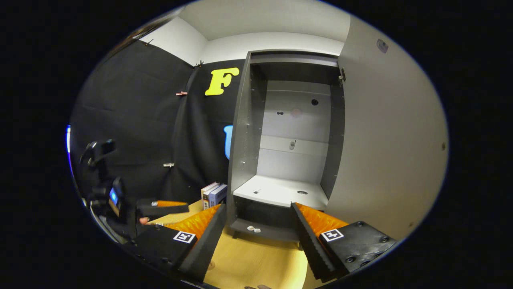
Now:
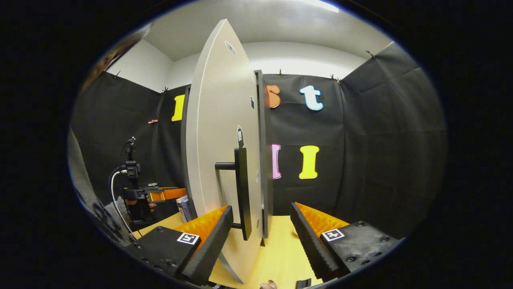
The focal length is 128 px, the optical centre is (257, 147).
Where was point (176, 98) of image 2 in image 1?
[213, 72]
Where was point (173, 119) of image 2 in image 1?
[207, 93]
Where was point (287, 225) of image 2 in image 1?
hidden
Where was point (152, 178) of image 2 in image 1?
[169, 158]
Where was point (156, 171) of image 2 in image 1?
[175, 150]
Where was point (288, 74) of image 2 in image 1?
hidden
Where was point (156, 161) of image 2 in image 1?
[177, 139]
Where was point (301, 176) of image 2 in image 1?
hidden
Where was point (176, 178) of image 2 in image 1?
[199, 161]
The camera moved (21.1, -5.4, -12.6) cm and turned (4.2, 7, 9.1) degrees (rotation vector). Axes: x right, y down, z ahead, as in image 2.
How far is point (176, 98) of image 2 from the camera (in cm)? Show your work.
In image 1: (213, 72)
Lens distortion: too large to triangulate
Depth by eye ≈ 103.4 cm
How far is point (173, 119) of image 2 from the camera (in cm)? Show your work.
In image 1: (207, 93)
Lens distortion: too large to triangulate
Depth by eye ≈ 100.4 cm
